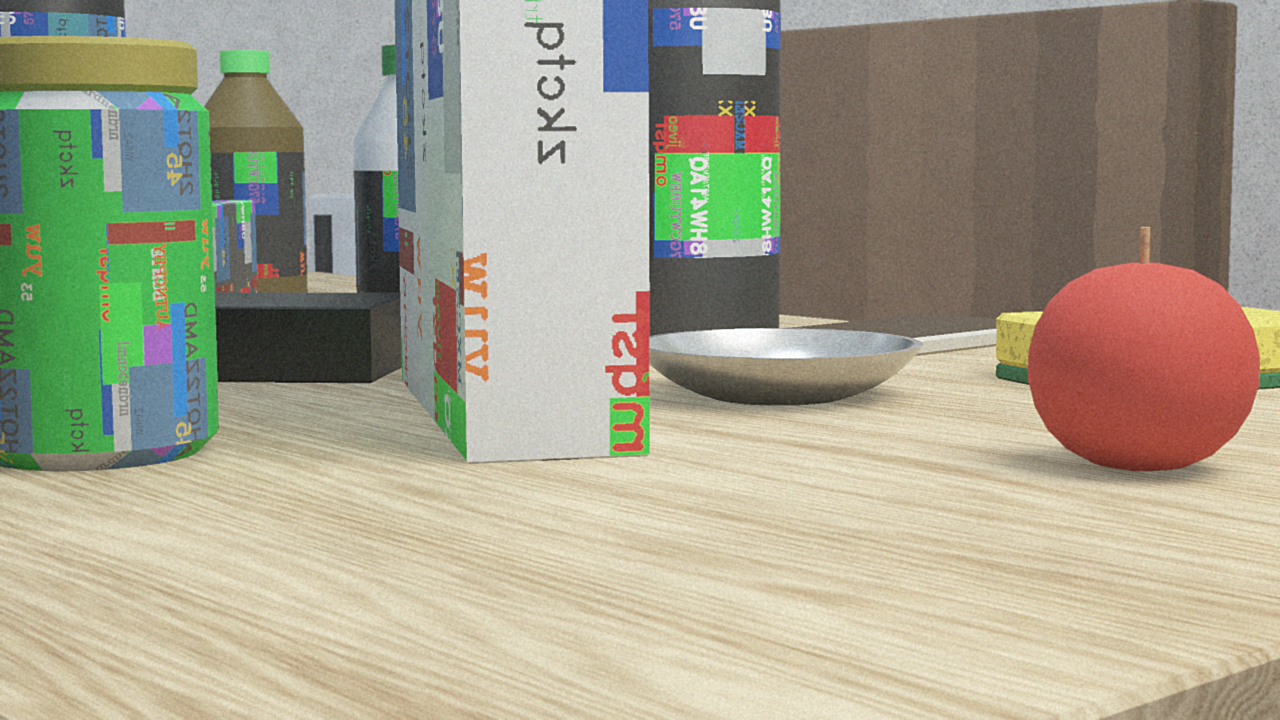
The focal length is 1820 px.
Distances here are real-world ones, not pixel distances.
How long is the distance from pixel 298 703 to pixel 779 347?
0.429 metres

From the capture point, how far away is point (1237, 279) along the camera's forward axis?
363.6 centimetres

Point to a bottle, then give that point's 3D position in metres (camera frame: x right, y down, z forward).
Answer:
(261, 165), at (-0.226, -0.116, 1.086)

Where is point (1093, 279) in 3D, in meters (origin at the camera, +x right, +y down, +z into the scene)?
(0.124, -0.022, 0.498)

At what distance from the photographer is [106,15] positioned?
0.800 m

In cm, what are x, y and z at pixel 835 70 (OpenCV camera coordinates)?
(26.5, -39.2, 246.4)

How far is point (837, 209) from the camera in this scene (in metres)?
2.481

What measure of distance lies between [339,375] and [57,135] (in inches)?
8.84

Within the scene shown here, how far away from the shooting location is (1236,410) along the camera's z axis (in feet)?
1.595

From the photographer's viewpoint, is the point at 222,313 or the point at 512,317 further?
the point at 222,313

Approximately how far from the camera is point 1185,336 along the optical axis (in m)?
0.478

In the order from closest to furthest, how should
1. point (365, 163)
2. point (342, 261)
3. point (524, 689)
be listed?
point (524, 689) → point (365, 163) → point (342, 261)

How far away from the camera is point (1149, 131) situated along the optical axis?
6.872 feet

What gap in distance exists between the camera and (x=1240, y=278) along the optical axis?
11.916 feet

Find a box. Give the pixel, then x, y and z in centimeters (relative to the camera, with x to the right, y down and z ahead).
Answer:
(307,337), at (-13.0, -0.9, 70.9)

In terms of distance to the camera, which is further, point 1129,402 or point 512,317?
point 512,317

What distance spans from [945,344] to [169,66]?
0.400m

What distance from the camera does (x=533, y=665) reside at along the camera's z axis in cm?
31.9

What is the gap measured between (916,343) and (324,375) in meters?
0.230
